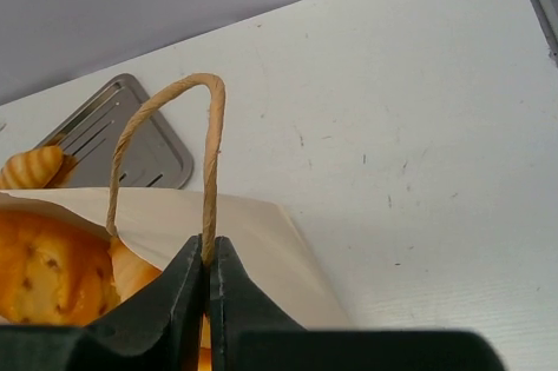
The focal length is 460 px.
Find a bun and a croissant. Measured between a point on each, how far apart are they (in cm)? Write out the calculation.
Bun: at (33, 267), depth ~ 31.9 cm
Croissant: at (44, 167), depth ~ 70.4 cm
Difference in the image plane ~ 17.4 cm
Depth difference = 70.4 - 31.9 = 38.5 cm
Total distance = sqrt(difference in the image plane**2 + depth difference**2) = sqrt(17.4**2 + 38.5**2) = 42.2 cm
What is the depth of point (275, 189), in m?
0.557
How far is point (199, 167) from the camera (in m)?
0.613
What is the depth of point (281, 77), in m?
0.618
